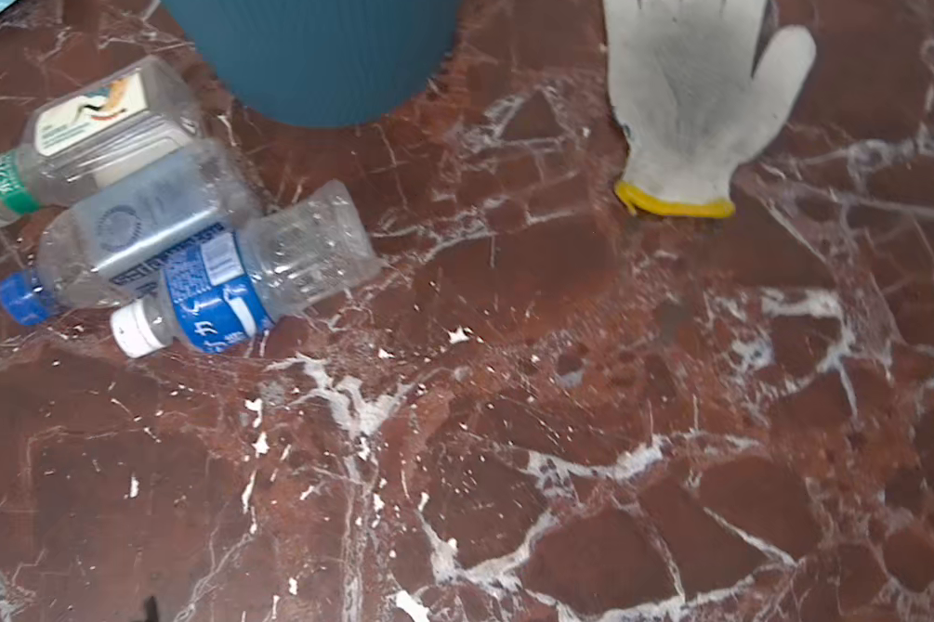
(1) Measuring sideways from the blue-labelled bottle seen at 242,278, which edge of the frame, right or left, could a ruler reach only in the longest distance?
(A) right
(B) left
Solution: A
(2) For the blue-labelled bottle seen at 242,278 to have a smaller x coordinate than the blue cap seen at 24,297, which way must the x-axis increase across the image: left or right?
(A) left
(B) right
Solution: A
